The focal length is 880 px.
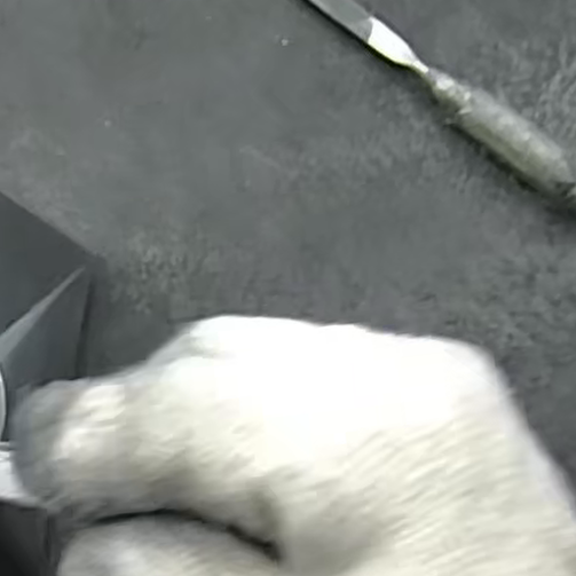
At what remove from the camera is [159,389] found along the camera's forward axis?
0.567ft

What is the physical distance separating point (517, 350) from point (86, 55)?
0.605 feet

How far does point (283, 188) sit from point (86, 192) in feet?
0.227

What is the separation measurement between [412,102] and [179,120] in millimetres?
83

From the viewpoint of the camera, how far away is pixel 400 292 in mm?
302

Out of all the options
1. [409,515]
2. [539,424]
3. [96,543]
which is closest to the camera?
[409,515]

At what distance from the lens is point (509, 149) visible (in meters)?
0.301

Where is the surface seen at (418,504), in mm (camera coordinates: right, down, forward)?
(23, 38, 154)

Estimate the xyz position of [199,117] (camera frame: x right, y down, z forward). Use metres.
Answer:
(-0.031, -0.060, 0.311)

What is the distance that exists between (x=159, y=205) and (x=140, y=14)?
0.073m

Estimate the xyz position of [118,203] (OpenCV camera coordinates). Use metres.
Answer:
(-0.059, -0.030, 0.305)

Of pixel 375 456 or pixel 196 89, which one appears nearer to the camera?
pixel 375 456

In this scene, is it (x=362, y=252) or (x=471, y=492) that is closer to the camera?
(x=471, y=492)

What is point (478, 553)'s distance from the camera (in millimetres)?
155

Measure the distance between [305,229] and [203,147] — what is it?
46 millimetres

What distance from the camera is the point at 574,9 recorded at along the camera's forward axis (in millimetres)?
327

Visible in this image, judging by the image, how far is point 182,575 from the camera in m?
0.180

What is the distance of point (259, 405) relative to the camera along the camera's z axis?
0.530 feet

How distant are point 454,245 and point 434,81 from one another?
0.057m

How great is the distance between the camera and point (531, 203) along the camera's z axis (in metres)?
0.311

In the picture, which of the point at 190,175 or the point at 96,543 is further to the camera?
the point at 190,175

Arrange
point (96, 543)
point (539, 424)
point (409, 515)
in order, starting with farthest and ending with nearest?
point (539, 424) → point (96, 543) → point (409, 515)

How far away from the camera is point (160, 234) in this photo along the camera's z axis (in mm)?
303
